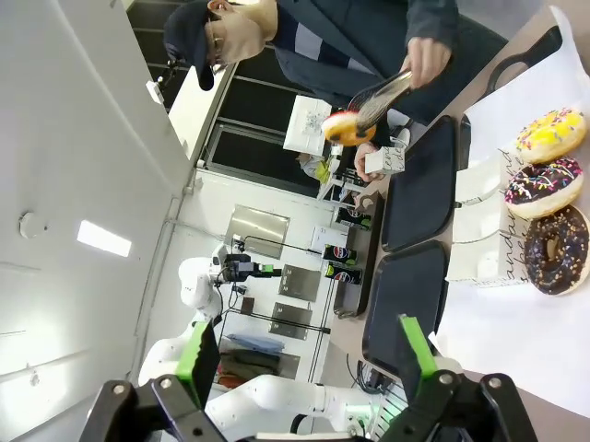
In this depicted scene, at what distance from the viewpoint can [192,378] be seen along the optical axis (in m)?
0.098

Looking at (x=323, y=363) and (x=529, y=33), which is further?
(x=323, y=363)

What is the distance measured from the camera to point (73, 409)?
1.979 m

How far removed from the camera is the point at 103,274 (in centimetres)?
234.2

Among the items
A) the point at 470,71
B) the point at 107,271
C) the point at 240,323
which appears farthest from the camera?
the point at 240,323

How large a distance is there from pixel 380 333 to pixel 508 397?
0.690 meters

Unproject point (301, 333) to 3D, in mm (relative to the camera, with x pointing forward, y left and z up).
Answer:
(3794, -74, -1250)

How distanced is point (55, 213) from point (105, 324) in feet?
4.226

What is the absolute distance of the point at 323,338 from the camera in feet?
12.533

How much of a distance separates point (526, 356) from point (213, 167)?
3944mm

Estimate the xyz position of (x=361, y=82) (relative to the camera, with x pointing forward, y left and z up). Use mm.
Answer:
(688, -148, 324)

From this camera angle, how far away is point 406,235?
0.727 metres

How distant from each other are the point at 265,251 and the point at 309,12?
342.1 centimetres

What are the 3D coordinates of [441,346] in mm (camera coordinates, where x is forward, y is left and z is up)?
(435, -212, -174)

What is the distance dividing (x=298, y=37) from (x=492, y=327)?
2.171 feet

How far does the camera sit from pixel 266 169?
4007mm

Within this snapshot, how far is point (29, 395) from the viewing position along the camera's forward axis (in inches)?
56.86

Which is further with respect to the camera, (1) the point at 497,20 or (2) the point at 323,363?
(2) the point at 323,363

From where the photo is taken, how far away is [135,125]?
224.4cm

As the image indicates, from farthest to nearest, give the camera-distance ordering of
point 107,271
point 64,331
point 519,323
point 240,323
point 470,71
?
1. point 240,323
2. point 107,271
3. point 64,331
4. point 470,71
5. point 519,323

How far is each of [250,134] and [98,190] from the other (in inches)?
89.70

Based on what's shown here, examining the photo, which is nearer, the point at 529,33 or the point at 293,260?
the point at 529,33

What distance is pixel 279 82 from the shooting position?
400.9 cm
